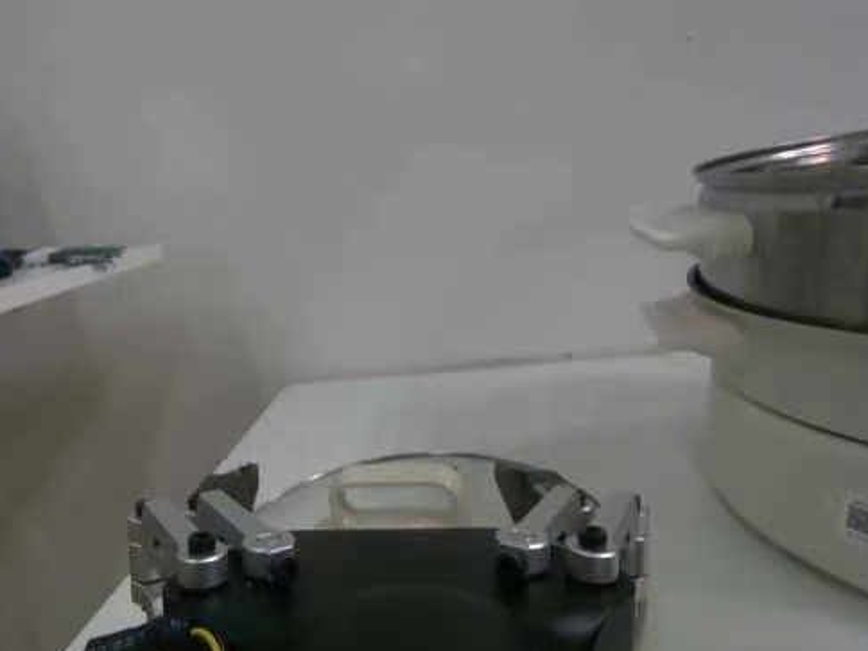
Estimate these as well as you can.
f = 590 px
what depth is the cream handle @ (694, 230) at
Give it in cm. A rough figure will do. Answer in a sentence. The cream handle @ (694, 230) lies at roughly 32 cm from the camera.
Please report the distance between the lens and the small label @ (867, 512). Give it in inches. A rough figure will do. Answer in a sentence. Relative to the camera, the small label @ (867, 512) sits at a depth of 11 in.
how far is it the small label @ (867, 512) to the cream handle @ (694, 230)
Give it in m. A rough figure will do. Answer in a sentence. The actual distance between the small label @ (867, 512) and the cream handle @ (694, 230) is close to 0.16 m.
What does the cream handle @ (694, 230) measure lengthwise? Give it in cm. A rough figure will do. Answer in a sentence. Measured along its longest side, the cream handle @ (694, 230) is about 7 cm.
